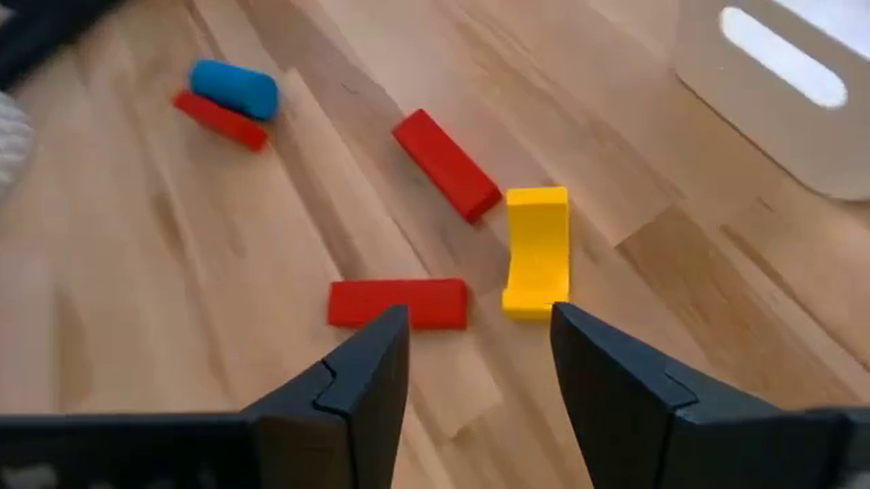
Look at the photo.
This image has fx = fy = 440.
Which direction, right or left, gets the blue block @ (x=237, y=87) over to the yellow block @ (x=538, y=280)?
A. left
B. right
B
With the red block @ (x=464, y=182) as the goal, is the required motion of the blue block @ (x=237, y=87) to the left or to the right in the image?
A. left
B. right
B
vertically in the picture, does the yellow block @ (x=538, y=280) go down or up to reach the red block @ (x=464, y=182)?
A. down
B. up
B
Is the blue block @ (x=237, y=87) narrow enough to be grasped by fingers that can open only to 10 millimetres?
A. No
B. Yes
A
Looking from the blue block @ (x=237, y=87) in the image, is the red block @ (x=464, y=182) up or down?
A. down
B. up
A
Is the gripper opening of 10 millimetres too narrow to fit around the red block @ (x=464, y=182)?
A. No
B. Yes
B
